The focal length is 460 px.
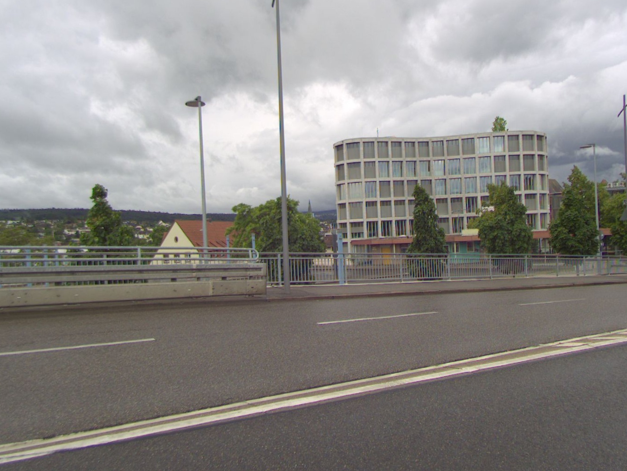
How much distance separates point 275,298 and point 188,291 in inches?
83.9

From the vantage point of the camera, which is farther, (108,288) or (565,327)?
(108,288)

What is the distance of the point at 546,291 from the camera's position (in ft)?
46.2

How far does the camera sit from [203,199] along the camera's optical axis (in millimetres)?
14539

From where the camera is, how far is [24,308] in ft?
28.9

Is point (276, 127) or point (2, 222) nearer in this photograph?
point (276, 127)

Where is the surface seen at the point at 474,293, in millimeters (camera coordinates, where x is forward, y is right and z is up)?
(13180, 4606, -1599)

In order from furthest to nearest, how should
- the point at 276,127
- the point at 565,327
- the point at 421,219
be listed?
the point at 421,219 > the point at 276,127 > the point at 565,327

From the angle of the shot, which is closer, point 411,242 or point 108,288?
point 108,288

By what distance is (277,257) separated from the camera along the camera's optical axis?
46.5ft

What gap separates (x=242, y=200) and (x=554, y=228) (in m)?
42.7

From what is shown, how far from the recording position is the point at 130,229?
42.1 feet

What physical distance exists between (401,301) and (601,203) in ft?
179

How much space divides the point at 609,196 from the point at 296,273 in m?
54.0

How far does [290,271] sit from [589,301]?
849 cm

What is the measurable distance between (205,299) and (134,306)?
5.18ft

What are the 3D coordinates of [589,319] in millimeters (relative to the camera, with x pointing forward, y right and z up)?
(8645, 5157, -1508)

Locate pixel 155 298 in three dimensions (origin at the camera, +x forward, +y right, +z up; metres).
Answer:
(10.11, -3.51, -1.34)

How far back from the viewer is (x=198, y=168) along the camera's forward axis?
14.4 metres

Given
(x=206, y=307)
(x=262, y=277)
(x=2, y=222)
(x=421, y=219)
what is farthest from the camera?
(x=2, y=222)

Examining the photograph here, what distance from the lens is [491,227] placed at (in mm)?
21933

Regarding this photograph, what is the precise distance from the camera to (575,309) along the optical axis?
9.83 meters

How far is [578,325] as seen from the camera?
804 cm
